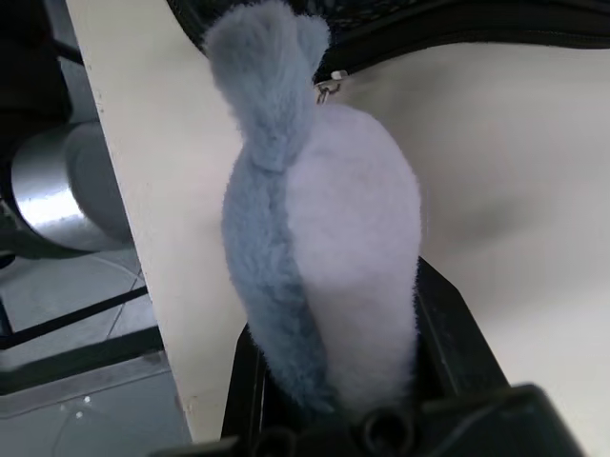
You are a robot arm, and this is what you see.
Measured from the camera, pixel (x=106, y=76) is 13.0 cm away.
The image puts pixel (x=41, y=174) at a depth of 22.1 cm.
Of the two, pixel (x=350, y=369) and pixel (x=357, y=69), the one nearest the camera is pixel (x=350, y=369).
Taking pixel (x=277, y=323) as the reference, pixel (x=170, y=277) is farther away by 7.9 cm.
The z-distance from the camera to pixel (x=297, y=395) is 6.4 cm.
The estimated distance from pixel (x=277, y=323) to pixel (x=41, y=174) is 22.4 cm.
